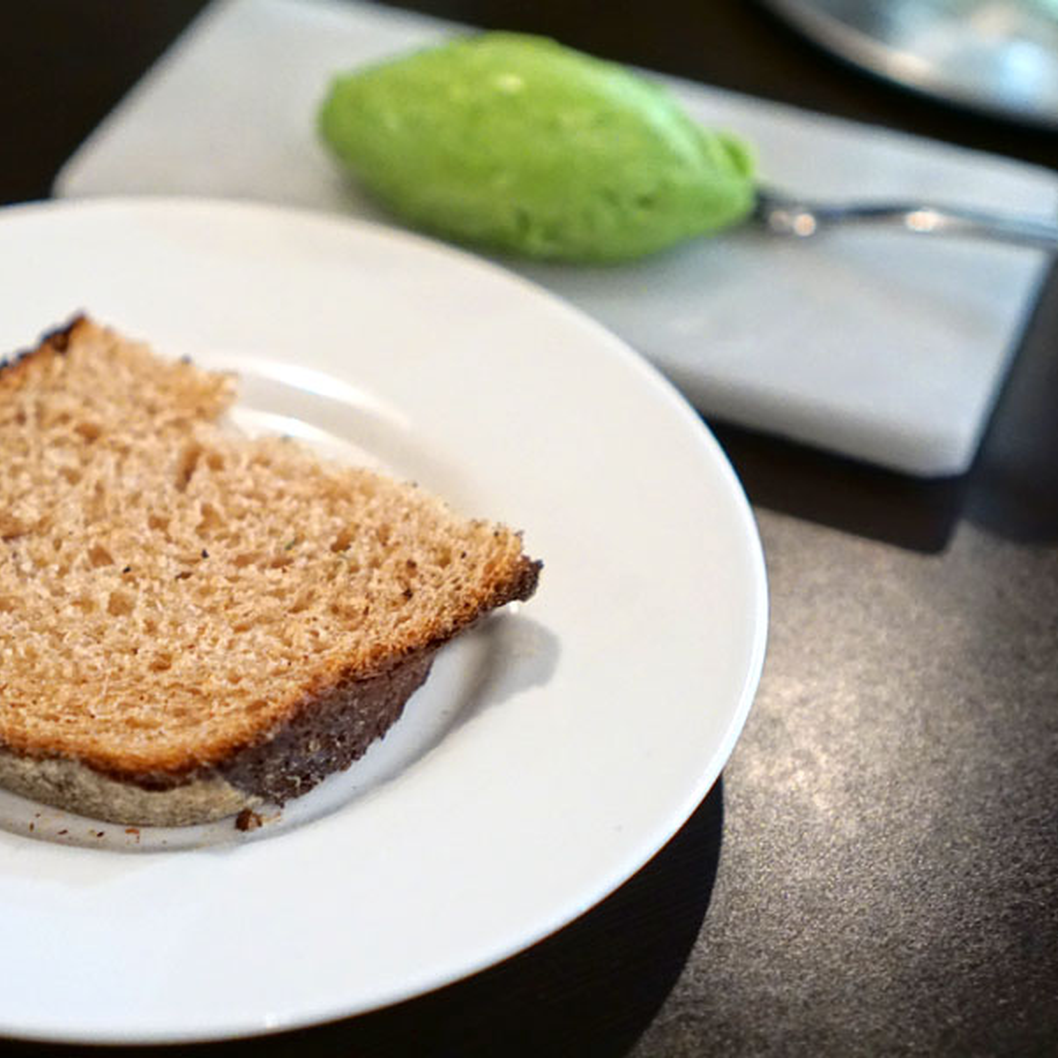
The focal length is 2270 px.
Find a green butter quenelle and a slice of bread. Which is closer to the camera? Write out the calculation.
Green butter quenelle: at (535, 150), depth ≈ 37.0 cm
Slice of bread: at (145, 588), depth ≈ 30.6 cm
Comparison: 30.6 < 37.0
Closer: slice of bread
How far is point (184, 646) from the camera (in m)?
0.30
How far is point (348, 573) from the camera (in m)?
0.31
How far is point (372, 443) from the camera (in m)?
0.34
